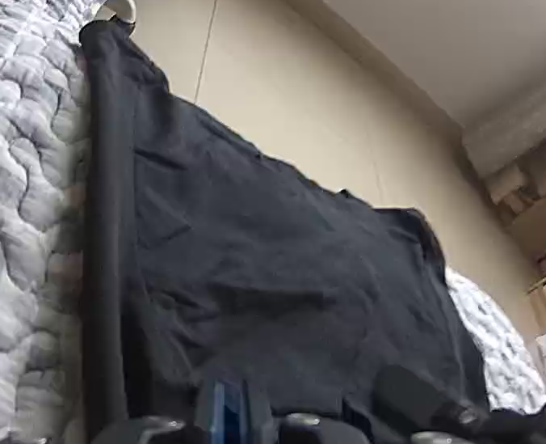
What is the true 3D distance from point x=498, y=259 to point x=178, y=257? I need it in m.
1.959 meters.
What's the distance to point x=498, y=259 from the camera position? I need it in m.
2.000 meters.
How far is point x=355, y=36 away from point x=468, y=133? I need it in m.
0.606 meters.
Which is more close to camera, point x=51, y=183 or point x=355, y=36?
Point x=51, y=183.
depth of point x=285, y=340
I need it in m.
0.241 meters.
